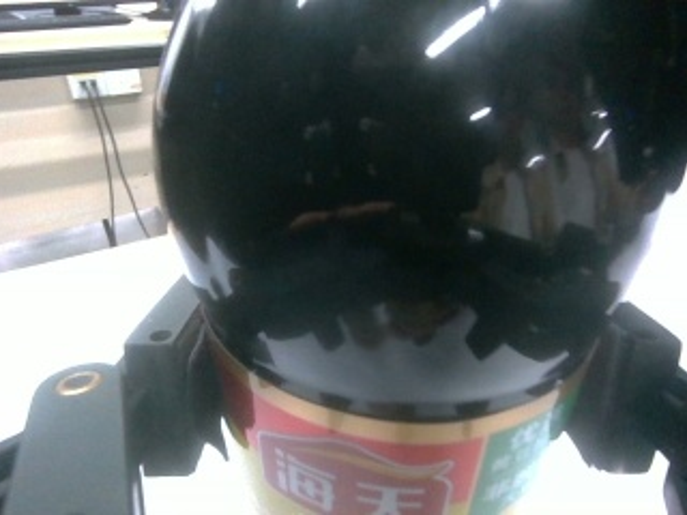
**Question:** i need the depth for pixel x=576, y=473
(in m)
**Answer:** Its depth is about 0.207 m.

**Question:** Camera distance of pixel x=31, y=129 (m)?
**Answer:** 1.135 m, roughly.

**Question:** Tell me whether pixel x=132, y=185 is closer to the camera than pixel x=194, y=404. Write 1 for yes and 0 for no.
**Answer:** 0

**Question:** Estimate the distance from the camera to pixel x=164, y=170. (in m)
**Answer:** About 0.061 m.

**Question:** So how far is pixel x=164, y=170 from pixel x=194, y=404 (m)?
**Answer:** I get 0.039 m.

**Question:** Depth of pixel x=224, y=307 from the viewer (m)?
**Answer:** Close to 0.064 m.

**Question:** What depth would a depth sensor at the camera report for pixel x=507, y=492 (m)?
**Answer:** 0.072 m from the camera.

